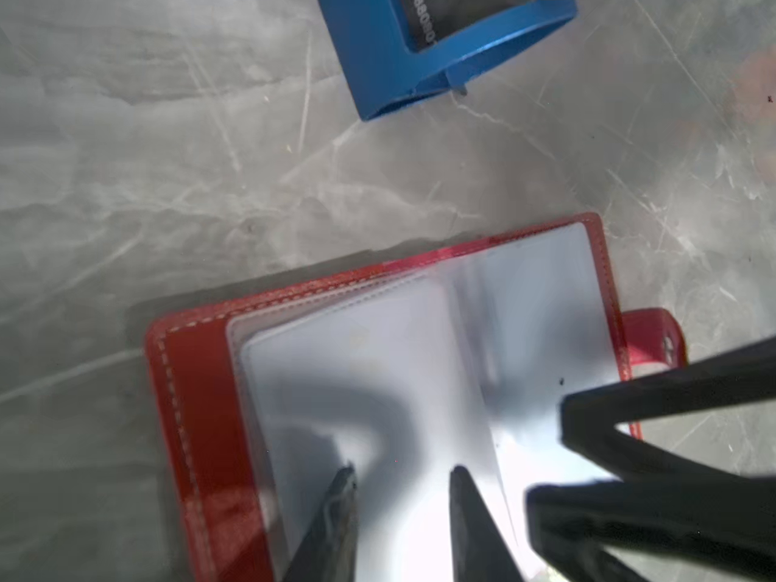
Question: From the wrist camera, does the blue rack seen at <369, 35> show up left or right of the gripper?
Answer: left

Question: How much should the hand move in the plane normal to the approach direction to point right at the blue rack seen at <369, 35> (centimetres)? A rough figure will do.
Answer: left 1 centimetre and up 9 centimetres

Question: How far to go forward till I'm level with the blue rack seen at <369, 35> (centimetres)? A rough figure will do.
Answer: 6 centimetres

